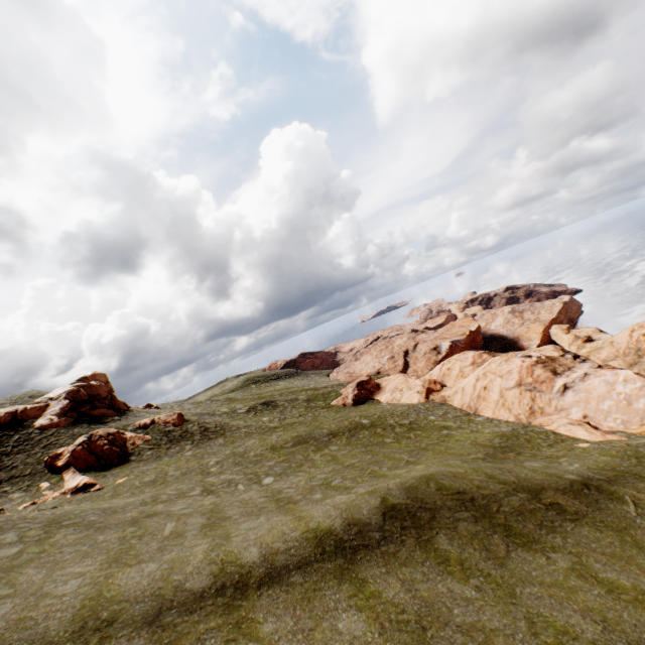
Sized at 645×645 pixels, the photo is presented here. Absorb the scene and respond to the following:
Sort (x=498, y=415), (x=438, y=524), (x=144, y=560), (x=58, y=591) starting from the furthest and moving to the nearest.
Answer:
(x=498, y=415)
(x=438, y=524)
(x=144, y=560)
(x=58, y=591)

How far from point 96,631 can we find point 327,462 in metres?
19.2

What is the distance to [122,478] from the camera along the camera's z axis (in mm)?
27578

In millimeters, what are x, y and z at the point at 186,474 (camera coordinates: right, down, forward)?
(-11132, 12456, 26484)

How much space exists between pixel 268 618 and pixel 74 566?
7.47m

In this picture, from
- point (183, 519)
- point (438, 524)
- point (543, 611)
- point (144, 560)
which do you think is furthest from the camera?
point (183, 519)

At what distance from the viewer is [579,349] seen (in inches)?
2419

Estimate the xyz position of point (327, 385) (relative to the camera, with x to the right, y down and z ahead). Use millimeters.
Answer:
(945, 13123, 67188)

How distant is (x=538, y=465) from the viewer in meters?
18.8

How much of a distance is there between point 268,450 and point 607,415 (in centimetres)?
2854

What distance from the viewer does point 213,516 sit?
14977mm

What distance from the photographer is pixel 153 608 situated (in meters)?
8.43

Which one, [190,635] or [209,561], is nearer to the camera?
[190,635]

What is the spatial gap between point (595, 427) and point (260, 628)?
28572 millimetres

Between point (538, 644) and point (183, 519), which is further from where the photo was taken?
point (183, 519)

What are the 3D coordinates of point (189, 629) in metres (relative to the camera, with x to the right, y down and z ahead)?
(-3.21, 7.42, 7.80)

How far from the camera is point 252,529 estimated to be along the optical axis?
40.6ft

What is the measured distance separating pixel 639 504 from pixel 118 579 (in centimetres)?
1995

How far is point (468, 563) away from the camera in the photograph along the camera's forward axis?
34.2 ft

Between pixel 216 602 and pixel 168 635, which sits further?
pixel 216 602

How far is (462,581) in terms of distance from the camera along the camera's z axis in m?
9.64

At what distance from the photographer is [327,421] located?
38188 millimetres

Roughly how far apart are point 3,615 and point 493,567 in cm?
1375
